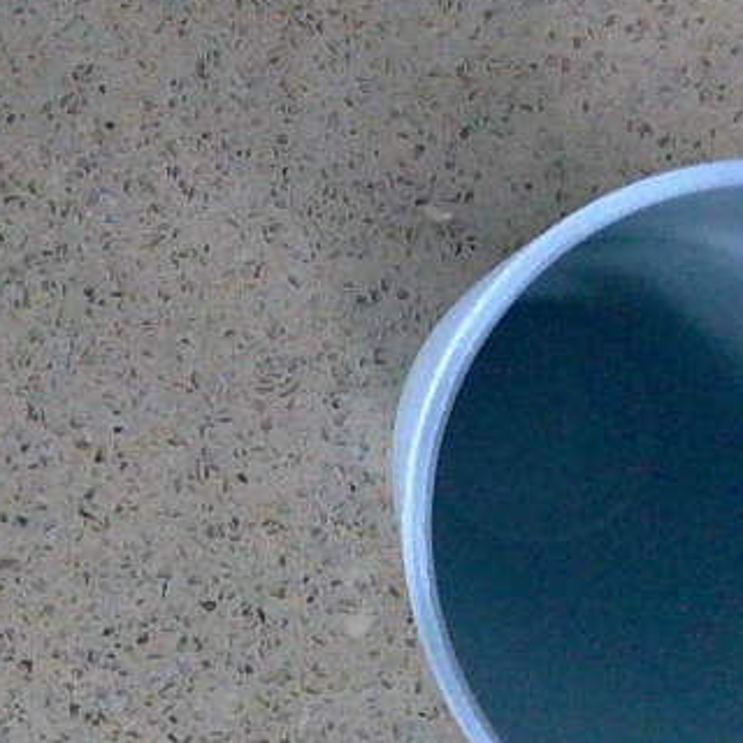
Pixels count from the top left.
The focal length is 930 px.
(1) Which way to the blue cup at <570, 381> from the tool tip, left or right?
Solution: It's right for the blue cup at <570, 381>.
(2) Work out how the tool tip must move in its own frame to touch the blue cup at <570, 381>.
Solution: Move the gripper 5.6 cm to the right, 4.9 cm down and 8.3 cm forward.
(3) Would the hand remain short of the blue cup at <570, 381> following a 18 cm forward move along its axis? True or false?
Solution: false
